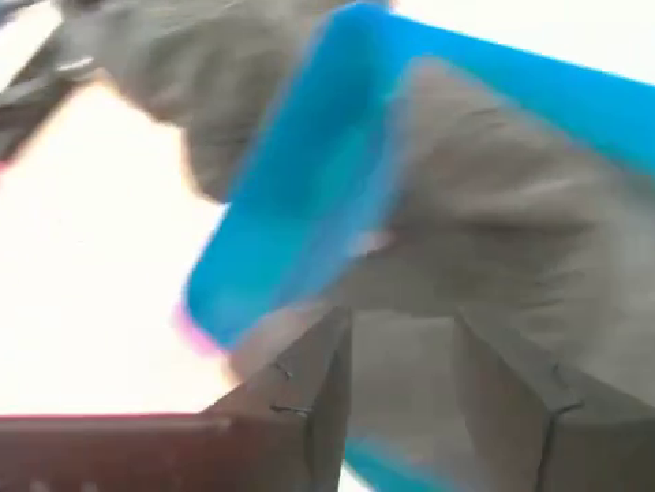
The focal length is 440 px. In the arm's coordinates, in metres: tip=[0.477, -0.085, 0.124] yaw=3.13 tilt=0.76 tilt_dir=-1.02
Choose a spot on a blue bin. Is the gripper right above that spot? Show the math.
Blue bin: at (288, 226)
Where the gripper would land: (495, 344)
Offset right in the image ≈ -0.113 m
Offset up in the image ≈ 0.071 m
Image right, in the arm's axes = (cos(yaw), sin(yaw)) = (cos(3.13), sin(3.13)) = (-1.000, 0.012)
Image up, in the arm's axes = (-sin(yaw), cos(yaw)) = (-0.012, -1.000)
Move = offset right × image right + offset up × image up = -0.113 × (-1.000, 0.012) + 0.071 × (-0.012, -1.000) = (0.112, -0.072) m
Target = tip + move = (0.477, -0.085) + (0.112, -0.072) = (0.589, -0.157) m
Length of the move = √(0.112² + (-0.072)²) = 0.133 m
Lined up (within 0.02 m)? 0.133 ≥ 0.02, so no
